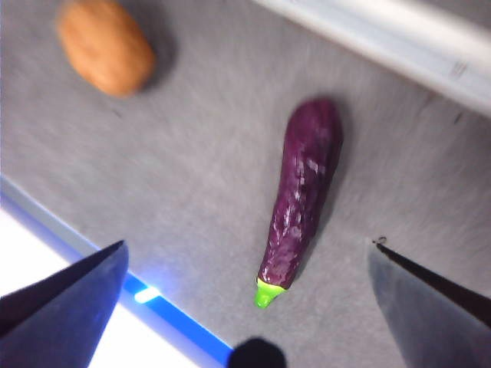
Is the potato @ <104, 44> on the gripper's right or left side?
Left.
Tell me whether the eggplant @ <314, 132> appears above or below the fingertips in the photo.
Above.
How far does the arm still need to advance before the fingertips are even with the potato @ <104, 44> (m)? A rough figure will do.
0.16 m.
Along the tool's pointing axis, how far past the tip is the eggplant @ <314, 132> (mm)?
127 mm.
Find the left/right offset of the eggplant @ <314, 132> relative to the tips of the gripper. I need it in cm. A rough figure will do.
Right 5 cm.
